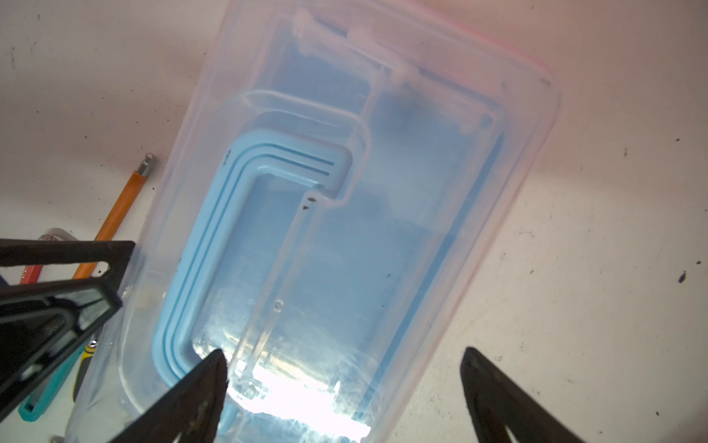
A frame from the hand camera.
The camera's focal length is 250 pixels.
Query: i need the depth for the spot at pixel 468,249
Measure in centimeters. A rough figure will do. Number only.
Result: 21
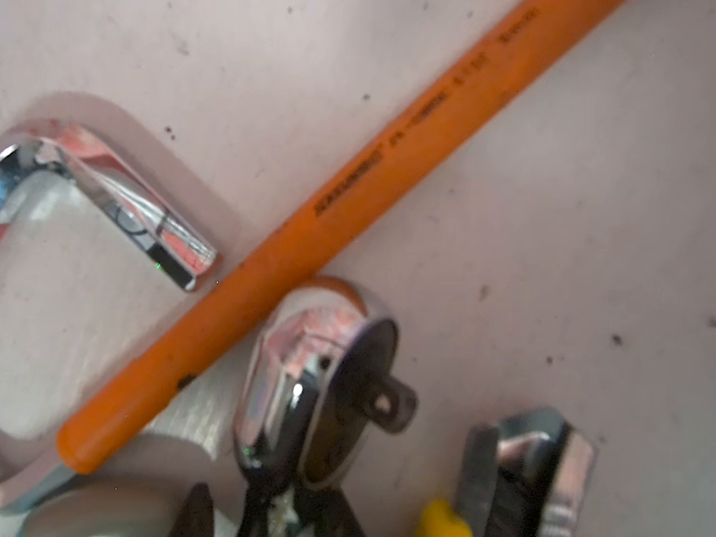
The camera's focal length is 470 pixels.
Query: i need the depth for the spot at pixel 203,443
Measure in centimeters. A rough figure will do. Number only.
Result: 10
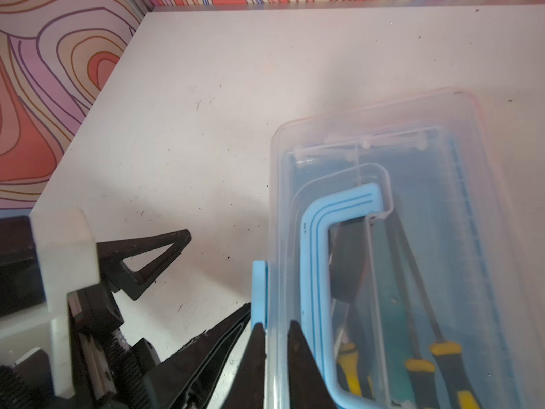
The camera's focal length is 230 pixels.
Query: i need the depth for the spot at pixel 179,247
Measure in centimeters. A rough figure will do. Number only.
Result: 23
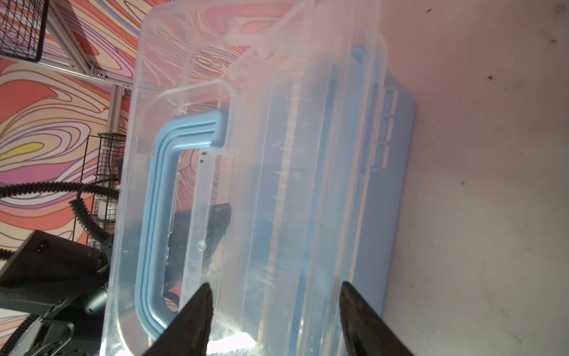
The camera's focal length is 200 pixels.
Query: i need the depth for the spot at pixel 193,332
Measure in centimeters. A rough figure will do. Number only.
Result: 7
